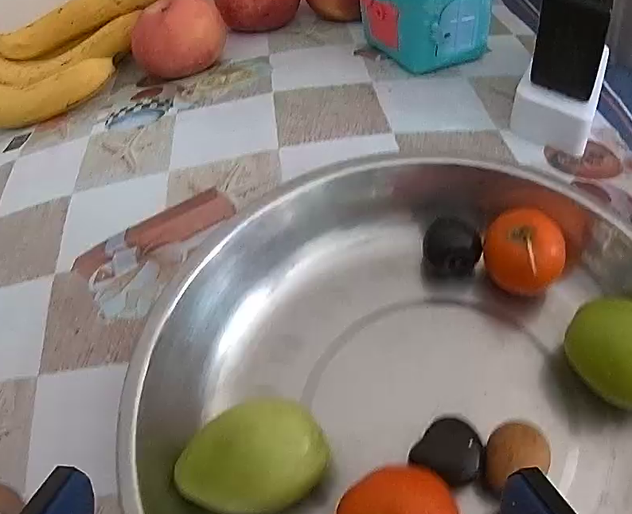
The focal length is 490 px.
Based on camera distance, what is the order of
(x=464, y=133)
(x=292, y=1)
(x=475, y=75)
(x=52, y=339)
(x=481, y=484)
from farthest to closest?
(x=292, y=1)
(x=475, y=75)
(x=464, y=133)
(x=52, y=339)
(x=481, y=484)

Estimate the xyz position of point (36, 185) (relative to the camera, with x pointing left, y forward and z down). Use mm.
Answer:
(188, 292, -55)

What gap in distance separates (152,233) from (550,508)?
22.5 cm

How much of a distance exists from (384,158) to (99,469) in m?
0.183

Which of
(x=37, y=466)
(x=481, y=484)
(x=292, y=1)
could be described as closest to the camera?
(x=481, y=484)

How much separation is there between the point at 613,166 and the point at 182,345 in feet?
0.837

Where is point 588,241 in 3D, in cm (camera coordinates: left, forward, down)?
(-12.1, 19.4, -1.1)

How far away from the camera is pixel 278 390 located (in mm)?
189

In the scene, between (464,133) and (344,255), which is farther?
(464,133)

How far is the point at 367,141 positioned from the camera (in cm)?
27.3

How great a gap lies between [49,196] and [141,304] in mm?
123

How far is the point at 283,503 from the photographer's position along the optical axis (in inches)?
5.69

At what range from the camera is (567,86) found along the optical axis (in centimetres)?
24.0

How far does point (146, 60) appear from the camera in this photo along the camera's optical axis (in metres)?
0.326

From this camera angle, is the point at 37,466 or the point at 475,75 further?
the point at 475,75

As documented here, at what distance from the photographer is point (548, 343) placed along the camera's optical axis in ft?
0.616

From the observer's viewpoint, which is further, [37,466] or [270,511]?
[37,466]

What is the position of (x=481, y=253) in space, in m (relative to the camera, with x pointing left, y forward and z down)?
(-0.073, 0.206, -0.003)

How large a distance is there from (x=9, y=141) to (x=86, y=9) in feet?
0.423

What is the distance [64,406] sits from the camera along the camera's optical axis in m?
0.196

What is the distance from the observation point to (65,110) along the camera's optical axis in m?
0.347

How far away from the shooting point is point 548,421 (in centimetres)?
16.8

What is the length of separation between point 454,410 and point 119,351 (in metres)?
0.150
